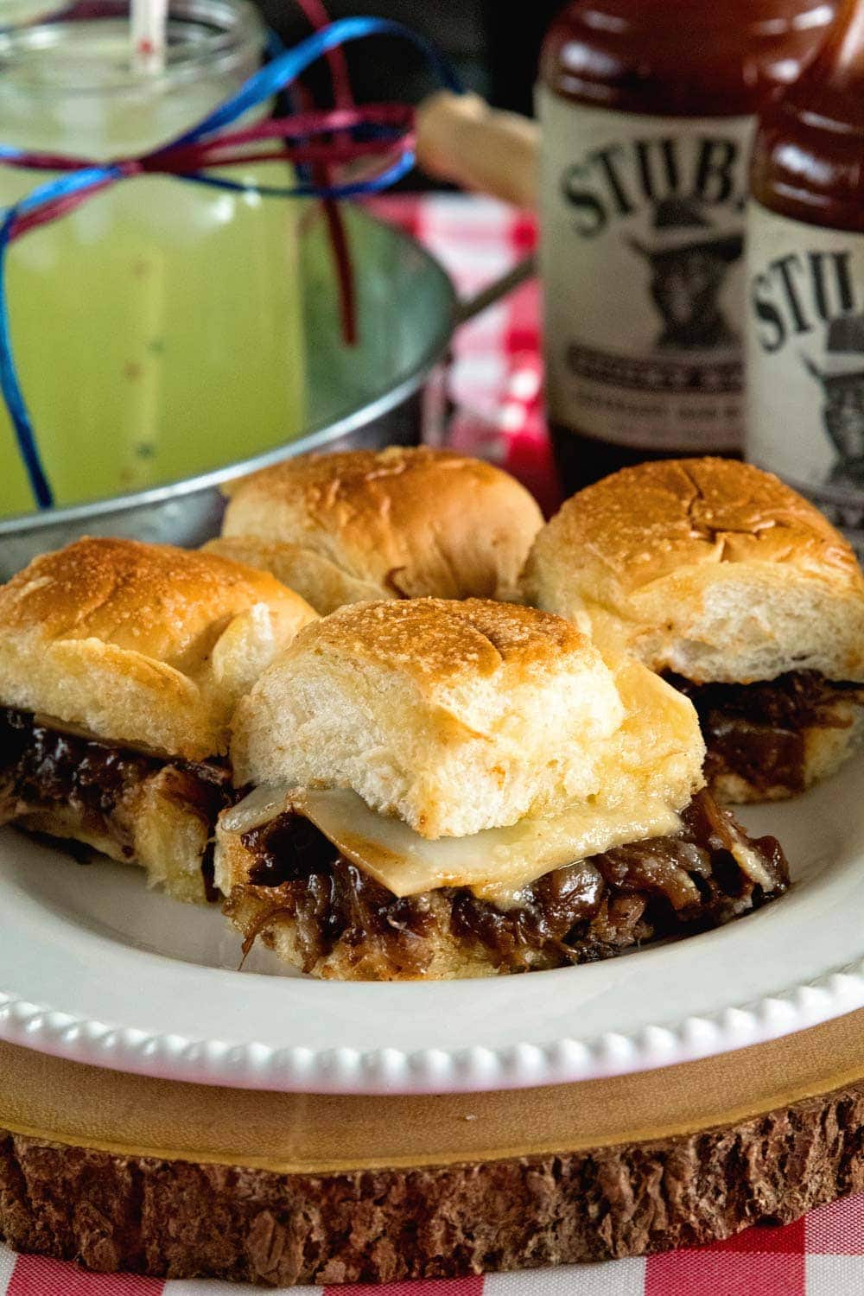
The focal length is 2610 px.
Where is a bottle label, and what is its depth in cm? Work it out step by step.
Location: (644, 275)
Edge pixels: (631, 114), (657, 448)
Apparent size = sqrt((657 - 631)^2 + (448 - 114)^2) = 335 px
Real size: about 7.4 cm
Distance from the camera = focal length * real size / apparent size = 2610 * 7.4 / 335 = 57.7 cm
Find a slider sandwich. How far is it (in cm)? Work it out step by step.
Location: (472, 801)
Edge pixels: (235, 774), (778, 848)
Apparent size = sqrt((778 - 235)^2 + (848 - 774)^2) = 548 px
Real size: about 8.2 cm
Distance from the camera = focal length * real size / apparent size = 2610 * 8.2 / 548 = 39.1 cm
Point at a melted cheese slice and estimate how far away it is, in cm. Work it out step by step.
Location: (527, 844)
Edge pixels: (225, 829), (698, 766)
Apparent size = sqrt((698 - 225)^2 + (829 - 766)^2) = 477 px
Real size: about 7.2 cm
Distance from the camera = focal length * real size / apparent size = 2610 * 7.2 / 477 = 39.4 cm
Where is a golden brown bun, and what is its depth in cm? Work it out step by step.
Location: (460, 715)
Edge pixels: (243, 700), (697, 731)
Apparent size = sqrt((697 - 243)^2 + (731 - 700)^2) = 455 px
Real size: about 6.9 cm
Distance from the camera = focal length * real size / apparent size = 2610 * 6.9 / 455 = 39.6 cm
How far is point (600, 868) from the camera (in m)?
0.392
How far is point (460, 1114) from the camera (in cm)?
36.6
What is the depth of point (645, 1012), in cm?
36.0
